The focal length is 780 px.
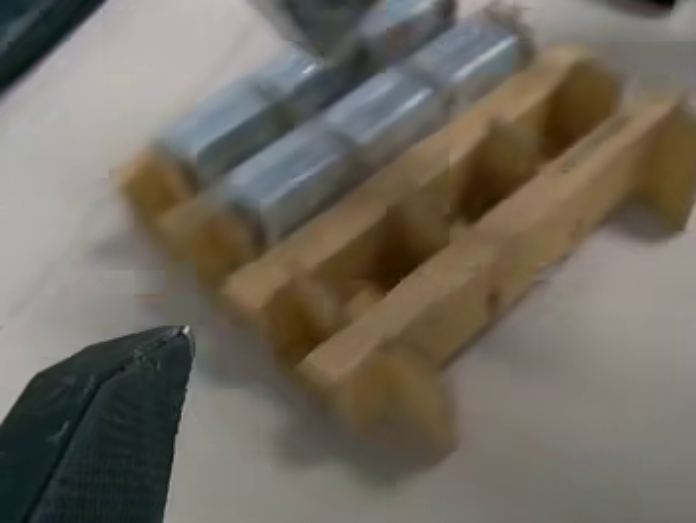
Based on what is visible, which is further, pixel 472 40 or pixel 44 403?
pixel 472 40

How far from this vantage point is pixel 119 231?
31.9 centimetres

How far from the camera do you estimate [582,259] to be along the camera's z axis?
279 millimetres

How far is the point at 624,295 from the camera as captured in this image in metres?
0.266

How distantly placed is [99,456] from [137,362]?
0.014 m

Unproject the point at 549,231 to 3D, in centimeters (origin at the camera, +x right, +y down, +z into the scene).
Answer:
(6.9, -1.0, 26.3)

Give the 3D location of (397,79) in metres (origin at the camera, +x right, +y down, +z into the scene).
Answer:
(0.019, -0.067, 0.288)

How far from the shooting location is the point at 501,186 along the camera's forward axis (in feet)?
0.946

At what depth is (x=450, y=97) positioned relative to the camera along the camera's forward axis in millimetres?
293

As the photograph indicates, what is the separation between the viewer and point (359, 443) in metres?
0.241

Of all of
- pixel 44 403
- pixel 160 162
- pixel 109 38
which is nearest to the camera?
pixel 44 403

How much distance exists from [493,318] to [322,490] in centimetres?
8.4

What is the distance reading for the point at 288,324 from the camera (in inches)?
10.18

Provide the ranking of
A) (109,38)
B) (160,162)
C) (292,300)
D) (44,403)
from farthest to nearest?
(109,38) → (160,162) → (292,300) → (44,403)

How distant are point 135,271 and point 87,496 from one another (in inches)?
9.48

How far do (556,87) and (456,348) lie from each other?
0.116 m

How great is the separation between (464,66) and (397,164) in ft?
0.167

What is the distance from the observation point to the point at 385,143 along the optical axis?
11.05 inches

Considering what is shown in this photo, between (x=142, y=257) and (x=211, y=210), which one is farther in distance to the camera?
(x=142, y=257)

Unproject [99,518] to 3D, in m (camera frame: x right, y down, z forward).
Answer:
(-0.023, 0.024, 0.072)

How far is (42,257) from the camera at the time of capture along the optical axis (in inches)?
12.37

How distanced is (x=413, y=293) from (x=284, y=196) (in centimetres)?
5.6

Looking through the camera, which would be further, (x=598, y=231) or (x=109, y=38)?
(x=109, y=38)
